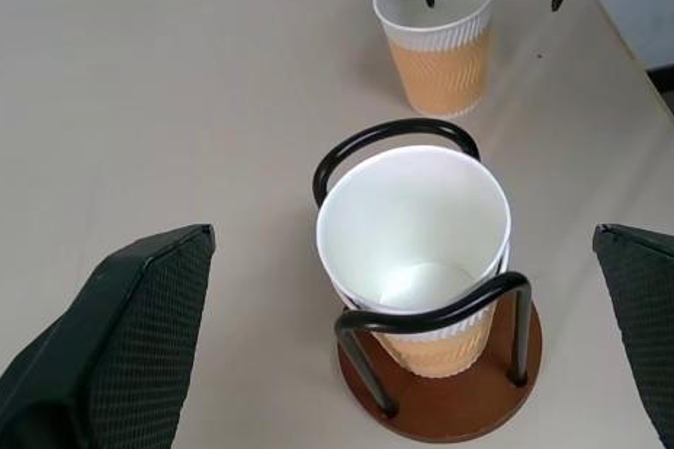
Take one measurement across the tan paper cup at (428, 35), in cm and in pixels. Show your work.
Actual size: about 6.1 cm
Edge pixels: (387, 35), (490, 35)
Size in the image = 490 - 387 = 103 px
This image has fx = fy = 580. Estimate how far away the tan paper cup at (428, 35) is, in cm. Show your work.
Depth = focal length * actual size / size in the image = 580 * 6.1 / 103 = 34.3 cm
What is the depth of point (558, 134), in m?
0.357
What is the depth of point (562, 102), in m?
0.370
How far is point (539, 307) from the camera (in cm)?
30.0
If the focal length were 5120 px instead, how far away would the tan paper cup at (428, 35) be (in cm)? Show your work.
Depth = focal length * actual size / size in the image = 5120 * 6.1 / 103 = 303.2 cm
